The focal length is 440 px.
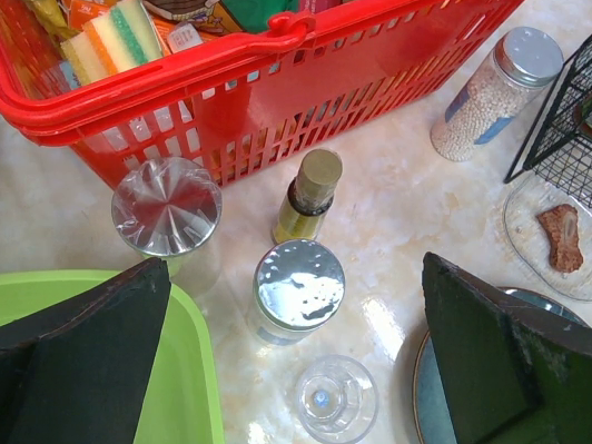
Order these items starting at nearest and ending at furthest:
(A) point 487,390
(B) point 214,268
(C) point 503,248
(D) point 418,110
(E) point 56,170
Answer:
(A) point 487,390
(B) point 214,268
(E) point 56,170
(C) point 503,248
(D) point 418,110

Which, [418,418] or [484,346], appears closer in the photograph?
[484,346]

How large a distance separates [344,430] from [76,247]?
29.8 cm

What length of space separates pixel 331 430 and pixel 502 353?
0.332 m

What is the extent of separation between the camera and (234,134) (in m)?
0.334

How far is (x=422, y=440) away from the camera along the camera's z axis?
1.215ft

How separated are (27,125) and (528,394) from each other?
0.211 metres

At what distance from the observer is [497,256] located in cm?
46.6

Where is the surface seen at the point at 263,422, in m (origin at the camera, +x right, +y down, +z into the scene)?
(-0.029, 0.174, 0.380)

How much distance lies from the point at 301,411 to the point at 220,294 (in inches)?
4.99

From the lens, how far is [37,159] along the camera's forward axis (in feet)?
1.418

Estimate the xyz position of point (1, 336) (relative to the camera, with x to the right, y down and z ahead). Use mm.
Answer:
(-55, 21, 80)

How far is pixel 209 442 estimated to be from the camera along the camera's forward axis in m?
0.307

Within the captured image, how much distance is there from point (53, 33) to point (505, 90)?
0.394 metres

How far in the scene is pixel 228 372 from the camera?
0.390 m

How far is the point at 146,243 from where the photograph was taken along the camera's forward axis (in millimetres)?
265

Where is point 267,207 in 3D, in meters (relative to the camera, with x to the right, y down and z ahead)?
(-0.029, -0.015, 0.449)

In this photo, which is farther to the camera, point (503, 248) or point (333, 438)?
point (503, 248)

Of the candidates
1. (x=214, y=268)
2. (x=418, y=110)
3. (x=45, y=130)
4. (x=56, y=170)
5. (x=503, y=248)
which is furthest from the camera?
(x=418, y=110)

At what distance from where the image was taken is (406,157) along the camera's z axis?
0.494 metres

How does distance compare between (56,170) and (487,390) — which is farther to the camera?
(56,170)

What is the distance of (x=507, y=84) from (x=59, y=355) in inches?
15.92

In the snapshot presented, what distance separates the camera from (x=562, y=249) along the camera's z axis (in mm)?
467
